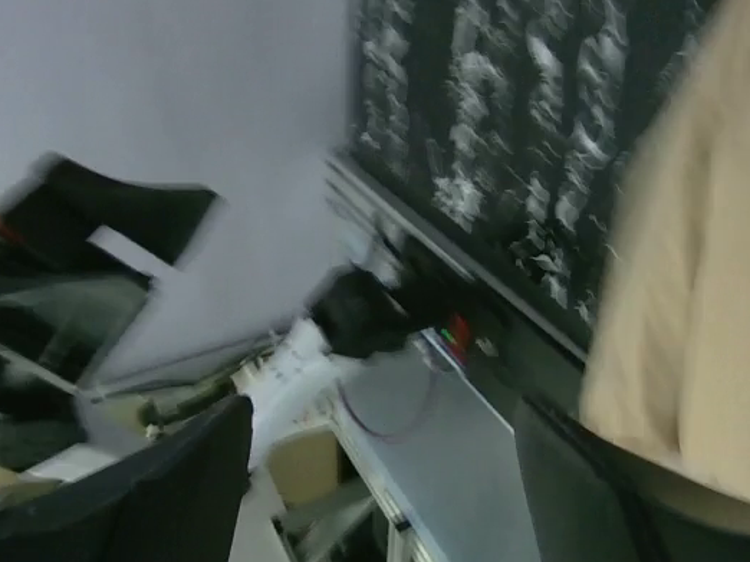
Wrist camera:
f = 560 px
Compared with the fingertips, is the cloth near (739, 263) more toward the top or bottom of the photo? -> Top
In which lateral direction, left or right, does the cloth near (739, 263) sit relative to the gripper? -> Right
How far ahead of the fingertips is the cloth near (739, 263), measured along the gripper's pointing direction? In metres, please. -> 0.149 m
